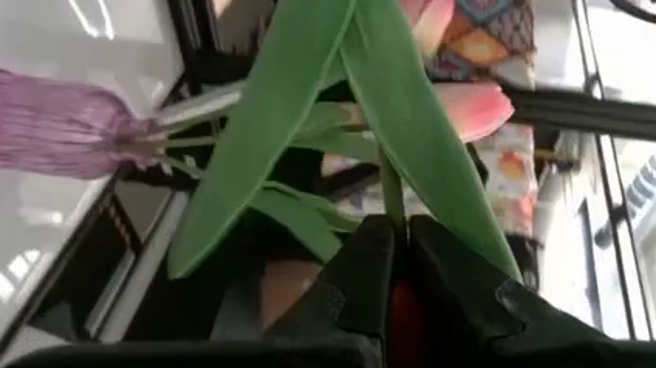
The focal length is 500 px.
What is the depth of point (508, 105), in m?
0.234
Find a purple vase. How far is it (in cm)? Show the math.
Position in the image: (17, 122)
Endpoints: (35, 171), (45, 79)
Size in the image = √((45 - 35)² + (171 - 79)²) = 93 px
True size ≈ 5.7 cm
Distance from the camera = focal length · true size / size in the image = 500 · 5.7 / 93 = 30.6 cm
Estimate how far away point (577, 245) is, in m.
3.749
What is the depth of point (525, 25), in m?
3.137
